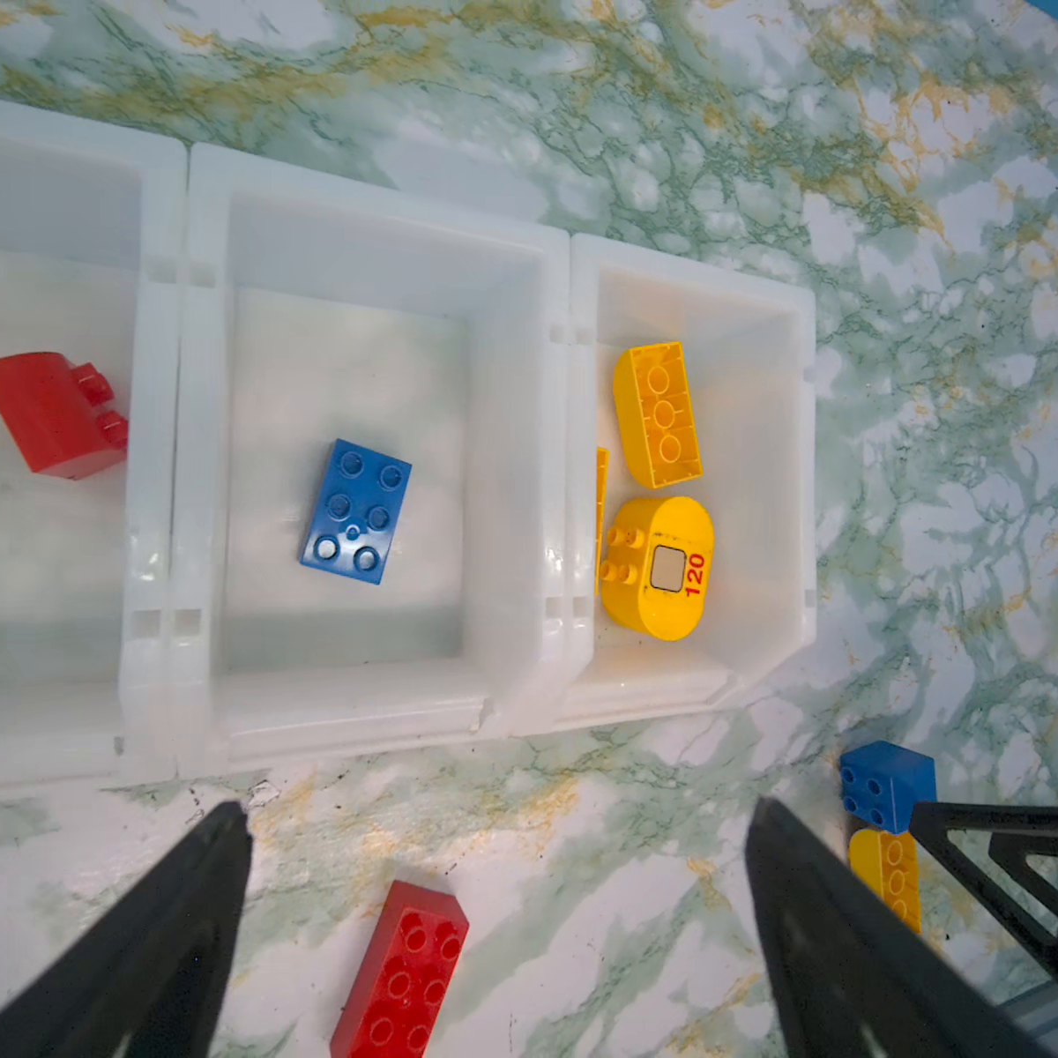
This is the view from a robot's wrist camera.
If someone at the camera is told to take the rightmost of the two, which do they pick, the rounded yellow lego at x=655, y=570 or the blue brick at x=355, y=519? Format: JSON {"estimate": "the rounded yellow lego"}
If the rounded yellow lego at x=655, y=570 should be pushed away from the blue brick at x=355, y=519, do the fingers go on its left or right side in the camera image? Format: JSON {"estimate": "left"}
